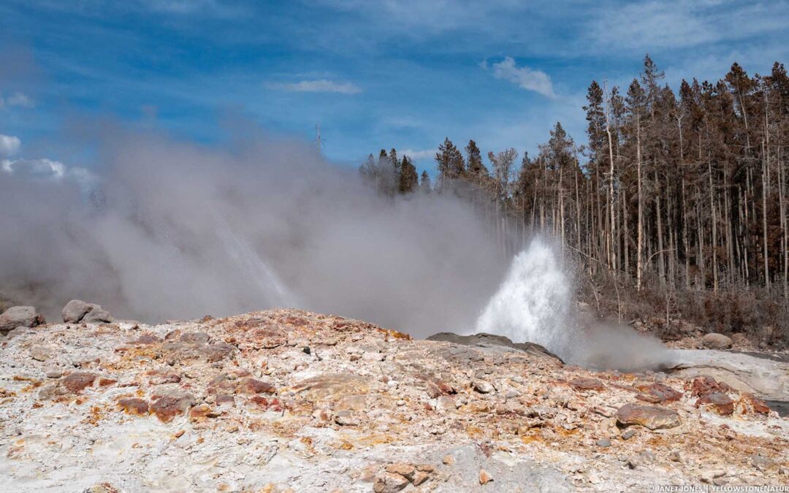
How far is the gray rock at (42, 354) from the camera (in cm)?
733.6
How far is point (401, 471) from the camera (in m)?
4.95
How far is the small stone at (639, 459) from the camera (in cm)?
532.0
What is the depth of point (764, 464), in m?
5.22
